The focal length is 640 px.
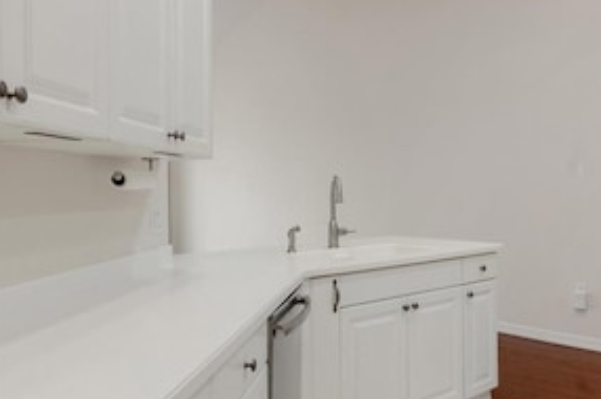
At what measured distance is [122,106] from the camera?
6.00ft

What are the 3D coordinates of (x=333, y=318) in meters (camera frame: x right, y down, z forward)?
(0.14, 0.48, 2.62)

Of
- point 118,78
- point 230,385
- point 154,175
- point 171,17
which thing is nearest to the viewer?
point 230,385

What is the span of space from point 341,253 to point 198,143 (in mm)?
960

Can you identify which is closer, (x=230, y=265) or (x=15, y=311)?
(x=15, y=311)

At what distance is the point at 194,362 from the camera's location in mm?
1267

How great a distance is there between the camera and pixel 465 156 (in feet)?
16.1

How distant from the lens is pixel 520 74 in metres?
4.55

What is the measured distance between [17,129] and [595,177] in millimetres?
3778

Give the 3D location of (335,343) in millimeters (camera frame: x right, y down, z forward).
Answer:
(154, 589, 2639)

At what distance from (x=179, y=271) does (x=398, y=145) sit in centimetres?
316

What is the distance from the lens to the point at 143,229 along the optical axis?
2.61m

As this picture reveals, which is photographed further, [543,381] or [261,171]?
[261,171]

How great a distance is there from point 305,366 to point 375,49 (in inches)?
139

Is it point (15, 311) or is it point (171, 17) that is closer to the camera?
point (15, 311)

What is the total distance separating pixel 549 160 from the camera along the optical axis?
4404 millimetres

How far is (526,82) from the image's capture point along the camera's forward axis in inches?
178

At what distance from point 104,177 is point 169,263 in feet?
1.87

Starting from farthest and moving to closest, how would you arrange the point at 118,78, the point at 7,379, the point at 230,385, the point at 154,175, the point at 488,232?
the point at 488,232, the point at 154,175, the point at 118,78, the point at 230,385, the point at 7,379

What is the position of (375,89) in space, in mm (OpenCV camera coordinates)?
(661, -948, 5455)

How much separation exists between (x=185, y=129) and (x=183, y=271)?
1.80 feet

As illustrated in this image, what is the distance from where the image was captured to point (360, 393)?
2729 millimetres

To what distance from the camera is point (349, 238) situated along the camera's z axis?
14.0ft
